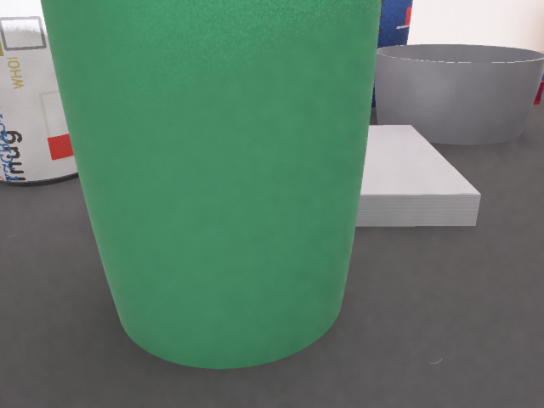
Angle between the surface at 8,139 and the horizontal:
90 degrees
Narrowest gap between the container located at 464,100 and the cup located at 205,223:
18 cm
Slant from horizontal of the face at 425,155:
0 degrees
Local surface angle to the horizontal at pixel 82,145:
88 degrees
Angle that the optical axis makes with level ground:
24 degrees
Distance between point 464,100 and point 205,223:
27 cm
